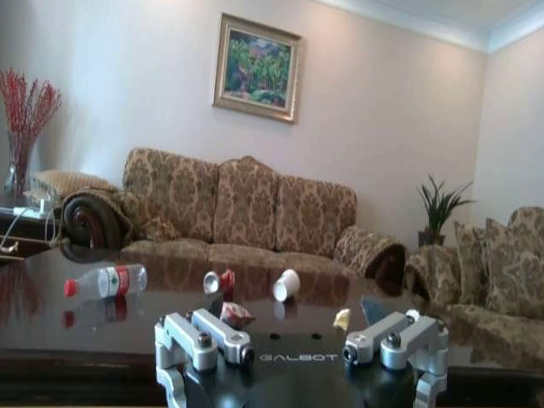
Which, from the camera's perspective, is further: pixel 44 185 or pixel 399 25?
pixel 399 25

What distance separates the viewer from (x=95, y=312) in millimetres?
745

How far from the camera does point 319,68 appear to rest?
2983 mm

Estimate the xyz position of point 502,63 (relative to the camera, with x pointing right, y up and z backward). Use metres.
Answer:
(2.619, 1.193, -3.160)

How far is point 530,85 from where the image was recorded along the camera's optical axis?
2.853 m

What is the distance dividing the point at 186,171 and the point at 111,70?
1.047 meters

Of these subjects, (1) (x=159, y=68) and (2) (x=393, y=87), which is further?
(2) (x=393, y=87)

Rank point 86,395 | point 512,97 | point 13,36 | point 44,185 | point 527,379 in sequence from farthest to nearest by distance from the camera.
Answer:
point 512,97
point 13,36
point 44,185
point 527,379
point 86,395

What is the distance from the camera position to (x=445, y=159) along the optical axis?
3.278m

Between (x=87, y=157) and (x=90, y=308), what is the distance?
2.272m

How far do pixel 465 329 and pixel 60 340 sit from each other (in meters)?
1.304

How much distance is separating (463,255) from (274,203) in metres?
1.487

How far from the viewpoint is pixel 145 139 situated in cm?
269.7

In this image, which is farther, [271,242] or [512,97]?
[512,97]

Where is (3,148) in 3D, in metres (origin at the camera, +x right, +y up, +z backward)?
(-2.362, 0.365, -2.503)

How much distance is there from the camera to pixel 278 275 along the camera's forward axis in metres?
1.350

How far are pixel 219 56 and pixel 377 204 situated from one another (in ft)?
6.690

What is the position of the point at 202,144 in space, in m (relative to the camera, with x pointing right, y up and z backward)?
(-0.685, 0.443, -2.790)

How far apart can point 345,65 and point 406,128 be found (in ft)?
2.934

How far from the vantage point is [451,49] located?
326.3cm

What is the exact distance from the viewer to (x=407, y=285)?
202.2cm

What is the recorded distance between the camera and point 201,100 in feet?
9.126

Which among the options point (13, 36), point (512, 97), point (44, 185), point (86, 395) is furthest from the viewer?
point (512, 97)
